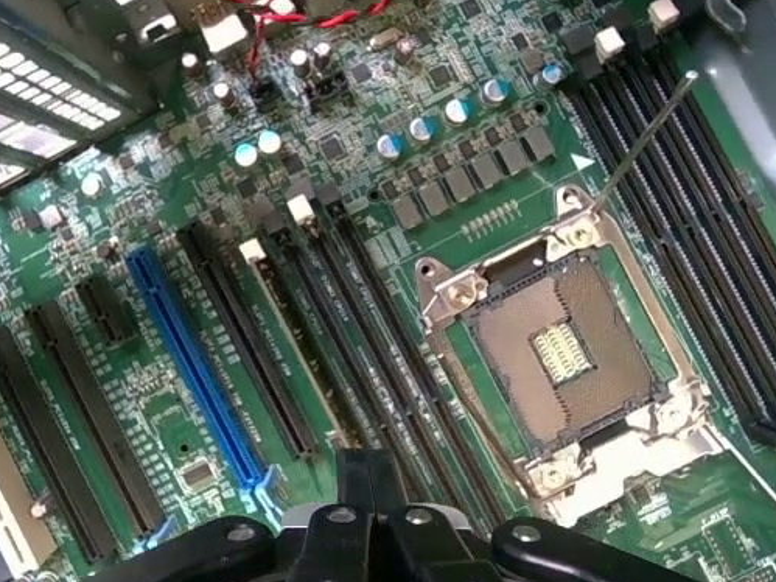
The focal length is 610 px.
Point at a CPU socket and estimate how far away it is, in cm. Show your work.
Position in the image: (565, 361)
Opposite edges: (465, 408), (664, 307)
Size in the image = sqrt((664 - 465)**2 + (408 - 307)**2) = 223 px
Actual size ~ 7.8 cm
Depth = focal length * actual size / size in the image = 610 * 7.8 / 223 = 21.3 cm
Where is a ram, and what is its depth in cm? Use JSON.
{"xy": [293, 346], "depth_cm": 21.2}
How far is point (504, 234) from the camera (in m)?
0.217
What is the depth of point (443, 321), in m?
0.217
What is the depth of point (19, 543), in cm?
20.7
